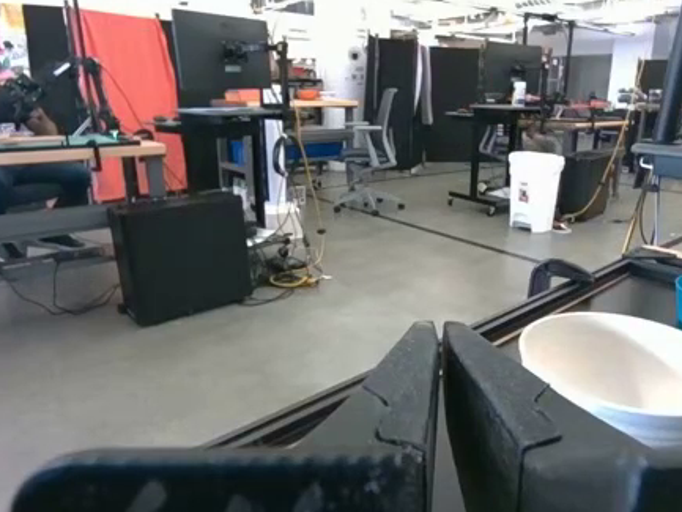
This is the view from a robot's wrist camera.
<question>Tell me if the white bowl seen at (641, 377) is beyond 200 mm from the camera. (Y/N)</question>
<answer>Y</answer>
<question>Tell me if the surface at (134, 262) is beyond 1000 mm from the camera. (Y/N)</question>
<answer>Y</answer>
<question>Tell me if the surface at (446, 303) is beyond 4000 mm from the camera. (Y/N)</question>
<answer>N</answer>
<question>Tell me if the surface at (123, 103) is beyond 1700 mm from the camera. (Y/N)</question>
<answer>Y</answer>
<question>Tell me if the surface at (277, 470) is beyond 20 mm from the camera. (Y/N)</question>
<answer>Y</answer>
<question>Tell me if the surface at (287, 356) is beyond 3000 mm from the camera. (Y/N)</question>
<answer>N</answer>
